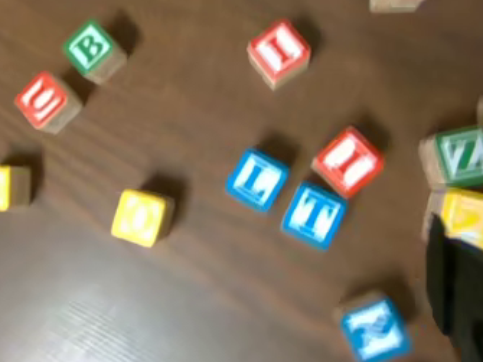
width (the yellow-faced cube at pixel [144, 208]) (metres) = 0.03
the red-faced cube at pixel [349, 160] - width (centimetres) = 3
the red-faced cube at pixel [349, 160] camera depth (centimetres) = 28
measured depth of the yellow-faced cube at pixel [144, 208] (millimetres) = 304
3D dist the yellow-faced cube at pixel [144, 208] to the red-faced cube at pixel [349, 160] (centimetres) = 13
